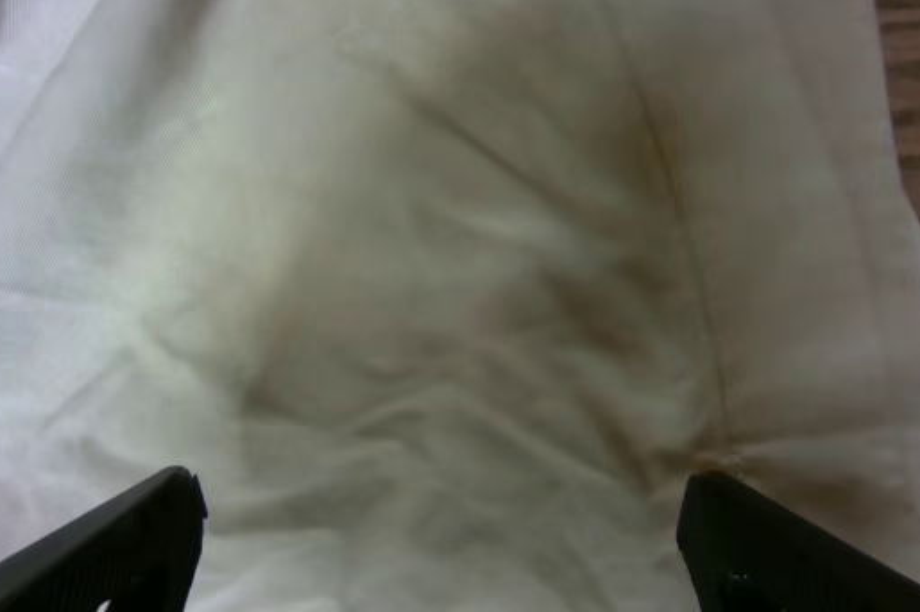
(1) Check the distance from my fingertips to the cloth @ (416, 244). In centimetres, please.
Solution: 6.1
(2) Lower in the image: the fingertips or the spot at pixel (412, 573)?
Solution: the spot at pixel (412, 573)
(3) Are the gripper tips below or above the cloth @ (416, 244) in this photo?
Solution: below
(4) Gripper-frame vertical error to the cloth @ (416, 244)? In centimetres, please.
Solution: 2.4 up
